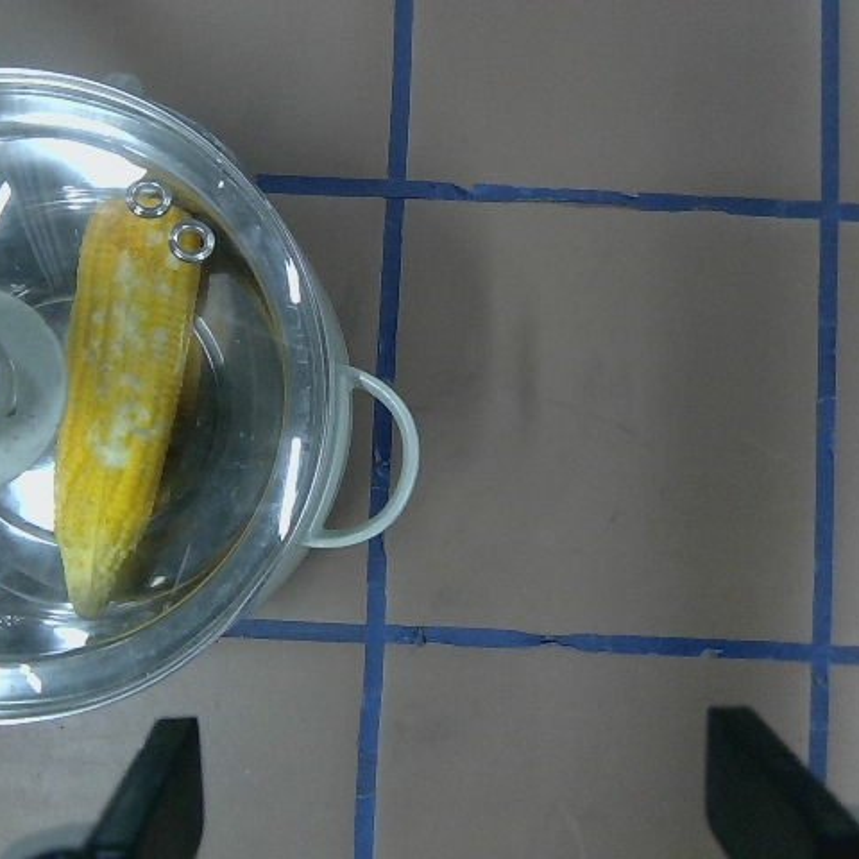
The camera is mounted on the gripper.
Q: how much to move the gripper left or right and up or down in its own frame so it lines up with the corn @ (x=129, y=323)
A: Left: 0.120 m and up: 0.081 m
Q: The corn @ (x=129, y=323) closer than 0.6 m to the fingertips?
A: Yes
